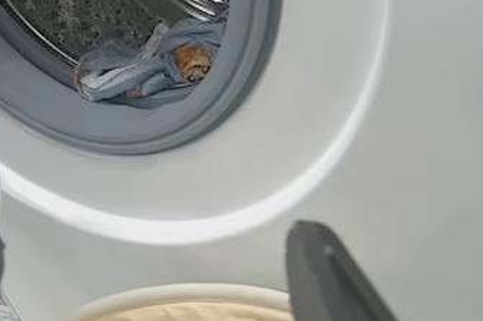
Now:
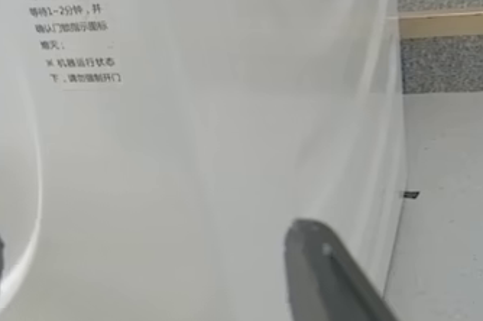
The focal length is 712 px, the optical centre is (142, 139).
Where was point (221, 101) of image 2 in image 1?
out of view
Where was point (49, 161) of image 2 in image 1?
[391, 57]
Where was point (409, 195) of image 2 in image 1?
out of view
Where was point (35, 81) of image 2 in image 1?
out of view
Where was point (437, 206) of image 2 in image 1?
out of view
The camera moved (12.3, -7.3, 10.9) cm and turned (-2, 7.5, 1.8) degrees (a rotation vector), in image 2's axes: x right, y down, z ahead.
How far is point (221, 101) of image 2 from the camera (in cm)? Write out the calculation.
Same point in image 1: out of view, so can't triangulate
Depth by eye ~ 27.9 cm
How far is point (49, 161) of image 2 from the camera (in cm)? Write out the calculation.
Same point in image 1: (391, 57)
Lens distortion: small
Without the rotation = (391, 57) rotated by (2, -7.5, -1.8) degrees = (288, 29)
Parallax in x = 288 - 49 = 239 px
Pixels from centre = 288 - 142 = 146 px
Depth = (focal length * move right - pixels from centre * move ahead) / parallax = (712 * 12.3 - 146 * 10.9) / 239 = (8757.6 - 1591.4) / 239 = 7166.2 / 239 = 30.0 cm
